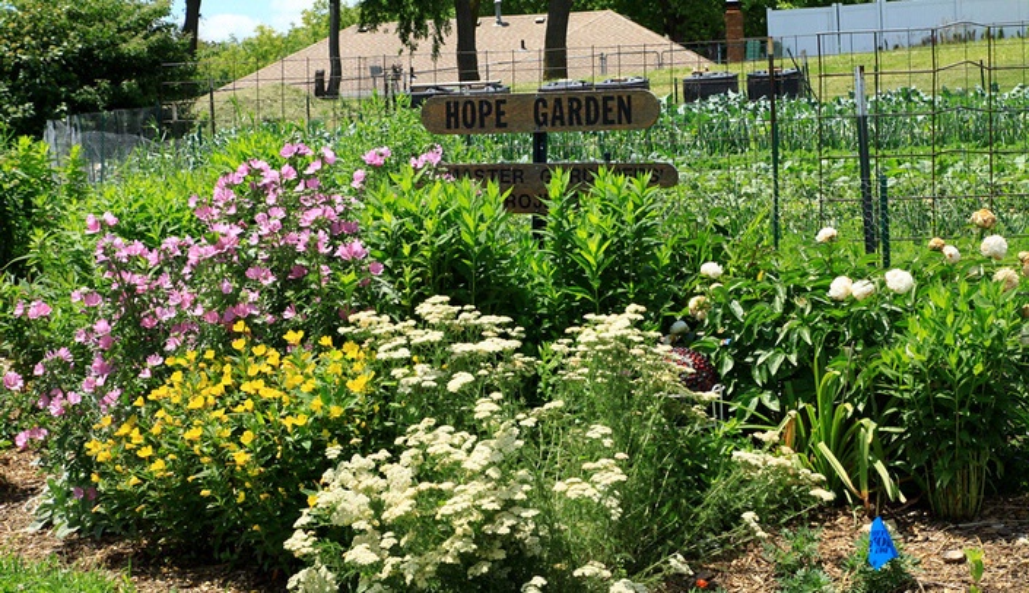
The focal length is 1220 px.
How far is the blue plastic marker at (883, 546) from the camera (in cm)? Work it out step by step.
Edge pixels: (872, 520), (889, 562)
True span parallel to the image plane ≈ 14.9 cm
Span in the image = sqrt((889 - 872)^2 + (562 - 520)^2) = 45 px
Depth = focal length * true span / span in the image = 1220 * 14.9 / 45 = 404.0 cm
